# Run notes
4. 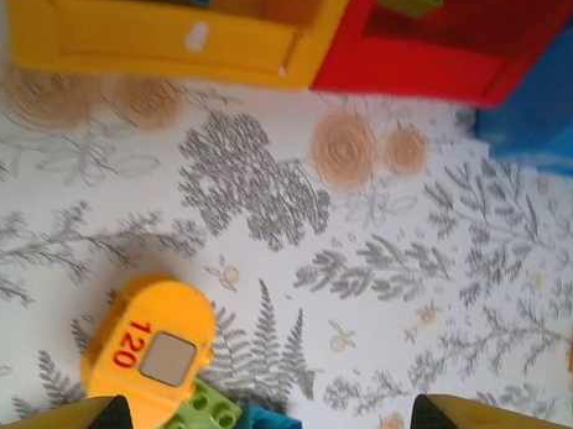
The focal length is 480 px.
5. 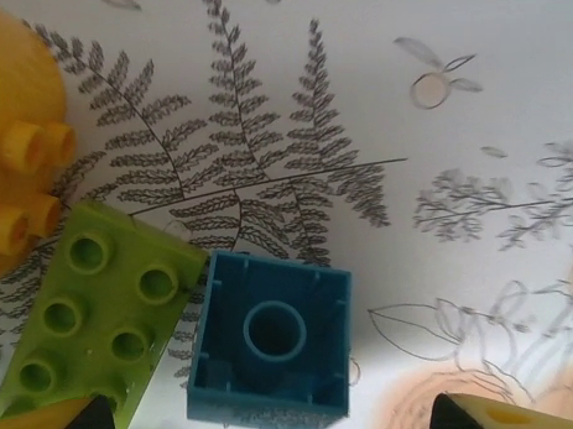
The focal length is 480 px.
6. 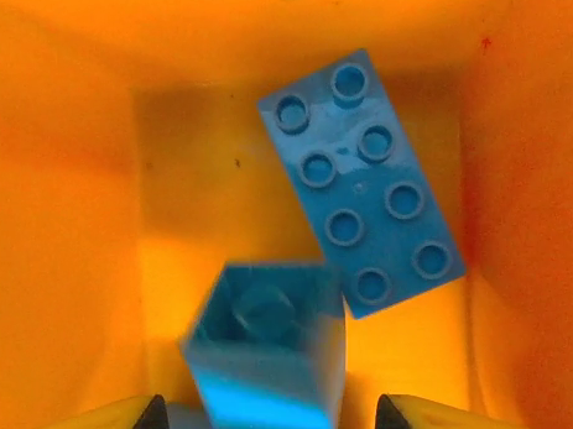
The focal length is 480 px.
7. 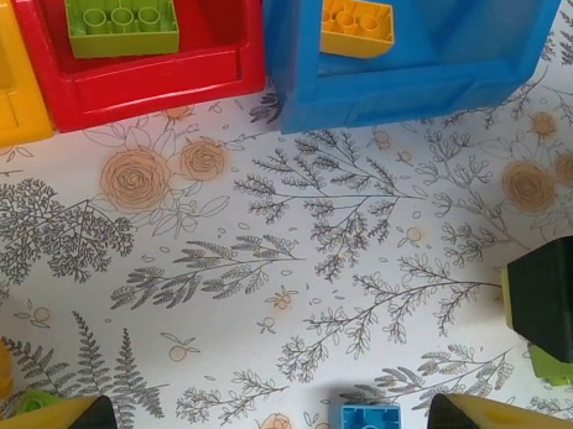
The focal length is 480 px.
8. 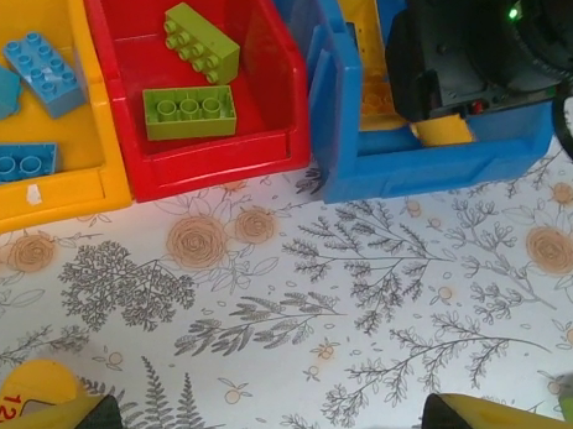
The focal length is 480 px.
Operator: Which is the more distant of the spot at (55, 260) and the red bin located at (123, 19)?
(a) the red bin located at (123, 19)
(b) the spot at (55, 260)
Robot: a
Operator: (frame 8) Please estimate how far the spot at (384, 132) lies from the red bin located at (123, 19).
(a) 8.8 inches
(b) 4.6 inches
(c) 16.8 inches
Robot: a
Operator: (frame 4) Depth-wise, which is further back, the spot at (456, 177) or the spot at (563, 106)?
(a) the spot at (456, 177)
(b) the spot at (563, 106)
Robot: a
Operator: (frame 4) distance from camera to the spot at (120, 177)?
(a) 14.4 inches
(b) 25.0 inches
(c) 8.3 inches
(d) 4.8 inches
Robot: c
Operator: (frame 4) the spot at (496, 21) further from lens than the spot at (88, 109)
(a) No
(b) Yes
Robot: b
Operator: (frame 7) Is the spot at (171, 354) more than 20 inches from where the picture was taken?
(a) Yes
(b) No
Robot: b
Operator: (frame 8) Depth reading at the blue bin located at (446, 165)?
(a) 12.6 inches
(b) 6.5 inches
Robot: a
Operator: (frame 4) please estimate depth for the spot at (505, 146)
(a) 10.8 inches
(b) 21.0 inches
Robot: a
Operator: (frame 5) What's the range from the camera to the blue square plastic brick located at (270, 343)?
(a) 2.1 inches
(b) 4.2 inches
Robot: b
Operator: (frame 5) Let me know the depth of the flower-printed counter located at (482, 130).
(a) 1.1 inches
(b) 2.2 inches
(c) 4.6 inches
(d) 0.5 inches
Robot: c
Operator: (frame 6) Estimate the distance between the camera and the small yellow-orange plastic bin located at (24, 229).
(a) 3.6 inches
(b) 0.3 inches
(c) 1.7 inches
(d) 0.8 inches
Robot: a
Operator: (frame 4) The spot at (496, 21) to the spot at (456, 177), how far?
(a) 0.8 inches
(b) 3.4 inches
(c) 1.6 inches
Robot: b
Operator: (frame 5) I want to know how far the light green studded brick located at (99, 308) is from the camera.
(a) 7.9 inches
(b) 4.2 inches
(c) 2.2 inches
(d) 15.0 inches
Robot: b
